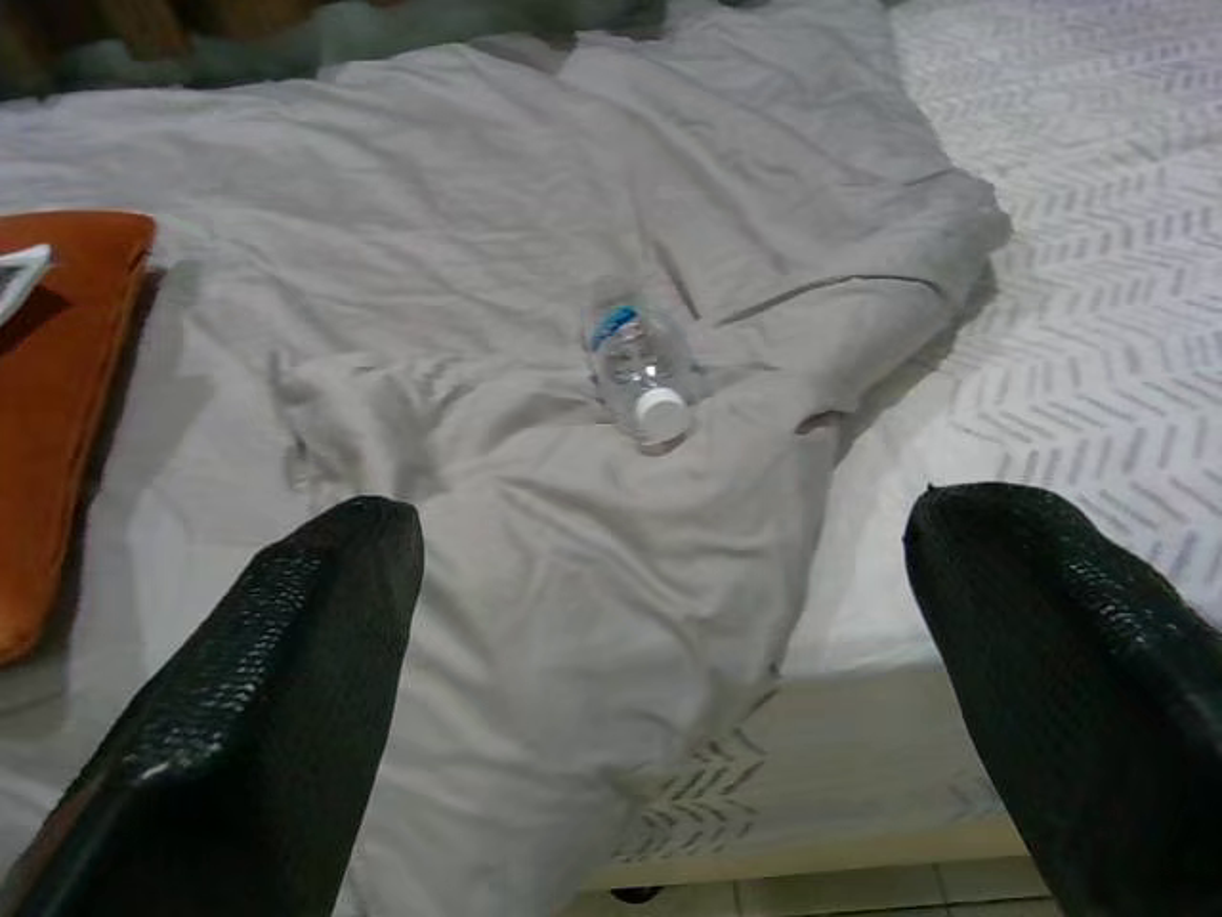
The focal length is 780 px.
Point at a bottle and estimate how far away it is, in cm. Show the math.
Location: (646, 377)
Edges: (596, 387), (688, 351)
Span in the image = √((688 − 596)² + (387 − 351)²) = 99 px
True span ≈ 6.5 cm
Depth = focal length × true span ÷ span in the image = 780 × 6.5 ÷ 99 = 51.2 cm
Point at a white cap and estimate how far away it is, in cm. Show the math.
Location: (663, 419)
Edges: (653, 388), (670, 439)
Span in the image = √((670 − 653)² + (439 − 388)²) = 54 px
True span ≈ 3.0 cm
Depth = focal length × true span ÷ span in the image = 780 × 3.0 ÷ 54 = 43.3 cm
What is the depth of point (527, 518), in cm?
42.6
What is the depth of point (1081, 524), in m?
0.077
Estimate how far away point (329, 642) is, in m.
0.071
